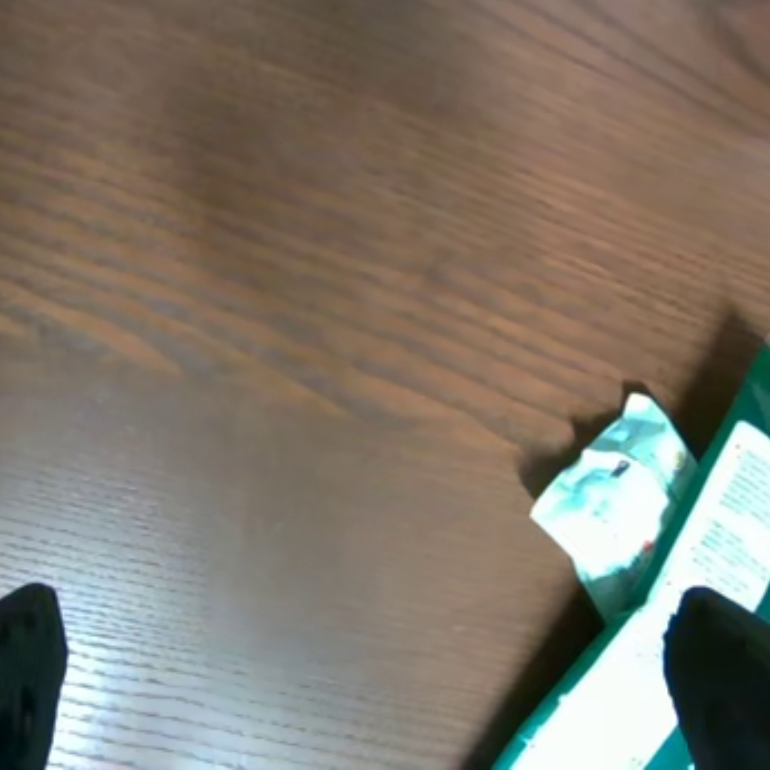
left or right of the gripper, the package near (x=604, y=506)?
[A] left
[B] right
[B] right

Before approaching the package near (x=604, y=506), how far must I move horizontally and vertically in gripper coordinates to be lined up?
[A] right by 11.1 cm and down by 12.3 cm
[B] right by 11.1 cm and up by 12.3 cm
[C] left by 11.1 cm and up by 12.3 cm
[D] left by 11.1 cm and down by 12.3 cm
[A] right by 11.1 cm and down by 12.3 cm

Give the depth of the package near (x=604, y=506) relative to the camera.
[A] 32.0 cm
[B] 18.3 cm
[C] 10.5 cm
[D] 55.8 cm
[A] 32.0 cm

